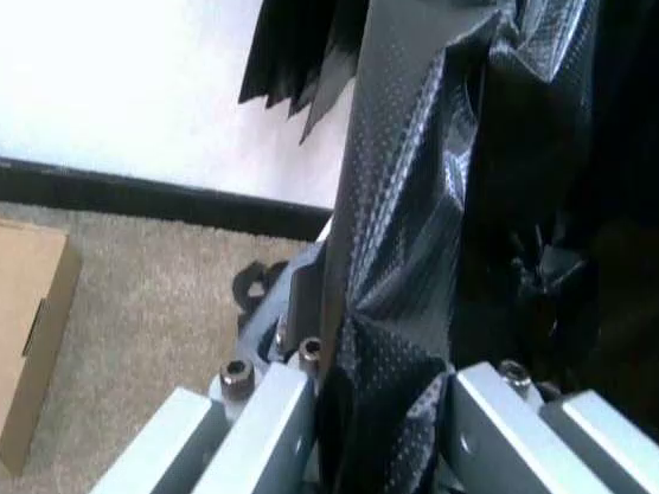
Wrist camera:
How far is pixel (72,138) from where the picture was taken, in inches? The distance from the camera to pixel (72,138) is 17.5 inches.
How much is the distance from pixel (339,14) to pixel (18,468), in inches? A straight line from pixel (339,14) to pixel (18,468) would be 16.2 inches long.
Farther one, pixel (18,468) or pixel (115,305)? Ranking pixel (18,468) and pixel (115,305) by depth, the farther comes out as pixel (115,305).
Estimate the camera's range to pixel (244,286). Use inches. Pixel (244,286) appears at a camera distance of 20.6 inches.
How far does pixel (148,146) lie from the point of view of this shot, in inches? The photo places pixel (148,146) at a depth of 18.4 inches.
